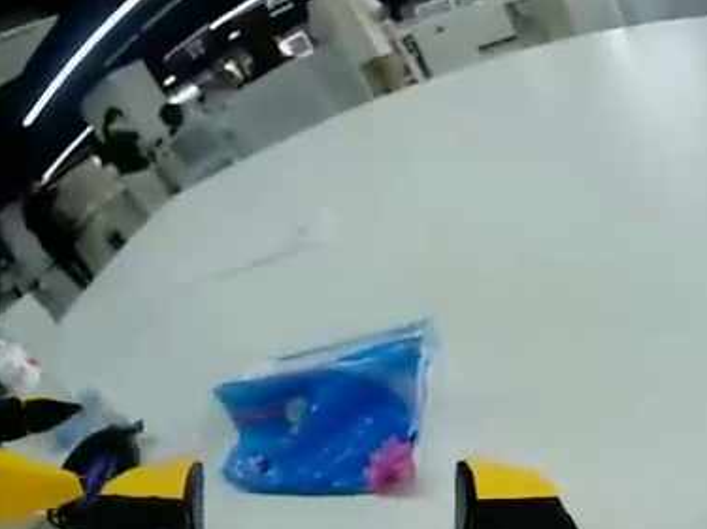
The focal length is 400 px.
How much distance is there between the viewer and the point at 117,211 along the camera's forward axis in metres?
3.966

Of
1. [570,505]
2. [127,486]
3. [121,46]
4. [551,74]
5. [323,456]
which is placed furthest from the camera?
[121,46]

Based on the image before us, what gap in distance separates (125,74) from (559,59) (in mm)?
5243

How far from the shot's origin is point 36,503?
0.095 meters

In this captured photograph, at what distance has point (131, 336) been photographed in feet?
1.545

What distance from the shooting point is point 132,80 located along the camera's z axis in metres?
4.183

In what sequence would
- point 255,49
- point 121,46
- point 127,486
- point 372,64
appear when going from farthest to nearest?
point 121,46
point 255,49
point 372,64
point 127,486

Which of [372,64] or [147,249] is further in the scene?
[372,64]

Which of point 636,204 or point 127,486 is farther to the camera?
point 636,204

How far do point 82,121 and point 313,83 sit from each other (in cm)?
466.4

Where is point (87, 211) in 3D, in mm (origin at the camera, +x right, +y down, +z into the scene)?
(-3391, -730, 4280)

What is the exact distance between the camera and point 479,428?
18.1 centimetres

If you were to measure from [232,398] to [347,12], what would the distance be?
269.1cm

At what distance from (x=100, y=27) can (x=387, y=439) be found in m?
4.859

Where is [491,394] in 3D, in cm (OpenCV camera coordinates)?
(7.3, 6.7, 19.4)

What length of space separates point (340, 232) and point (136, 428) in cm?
27.6

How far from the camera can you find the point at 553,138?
37.8 centimetres

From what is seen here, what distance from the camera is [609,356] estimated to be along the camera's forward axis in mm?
173

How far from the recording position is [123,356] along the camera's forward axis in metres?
0.431

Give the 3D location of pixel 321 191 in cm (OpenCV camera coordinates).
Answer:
(-4.3, -10.2, 54.6)

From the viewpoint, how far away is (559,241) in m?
0.258

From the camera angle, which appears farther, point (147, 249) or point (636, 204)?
point (147, 249)

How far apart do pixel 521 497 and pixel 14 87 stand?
504.3 cm
